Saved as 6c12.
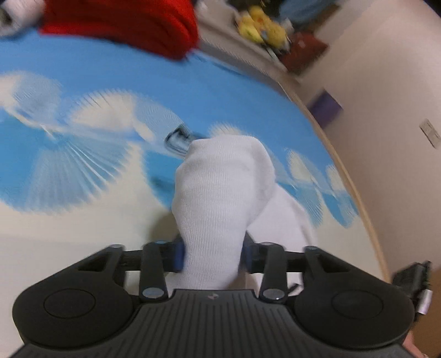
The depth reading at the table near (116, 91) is 39.6cm.
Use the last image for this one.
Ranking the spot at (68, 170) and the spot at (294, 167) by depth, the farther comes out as the spot at (294, 167).
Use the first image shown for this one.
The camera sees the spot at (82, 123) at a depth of 29.8cm.
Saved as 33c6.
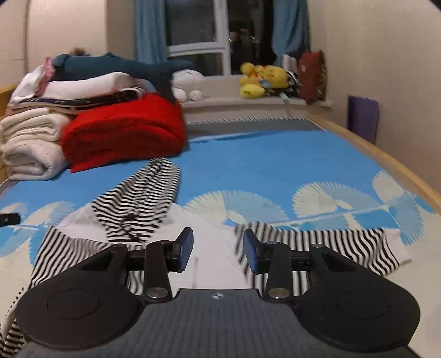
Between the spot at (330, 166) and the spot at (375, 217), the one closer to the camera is the spot at (375, 217).
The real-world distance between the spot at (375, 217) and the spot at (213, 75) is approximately 204.0cm.
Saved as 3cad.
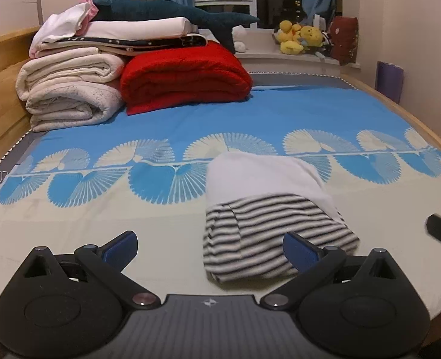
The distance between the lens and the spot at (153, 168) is 61.6cm.
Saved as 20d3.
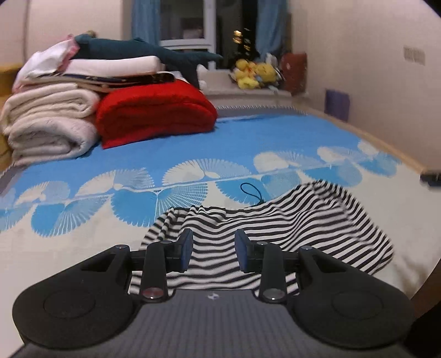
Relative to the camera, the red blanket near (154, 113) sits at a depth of 86.3cm.
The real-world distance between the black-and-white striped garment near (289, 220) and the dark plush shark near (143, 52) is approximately 106.8cm.
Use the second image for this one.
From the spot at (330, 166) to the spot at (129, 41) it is 178.3cm.
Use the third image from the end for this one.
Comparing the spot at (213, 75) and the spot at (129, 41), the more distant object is the spot at (213, 75).
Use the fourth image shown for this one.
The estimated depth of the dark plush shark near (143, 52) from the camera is 88.9cm.
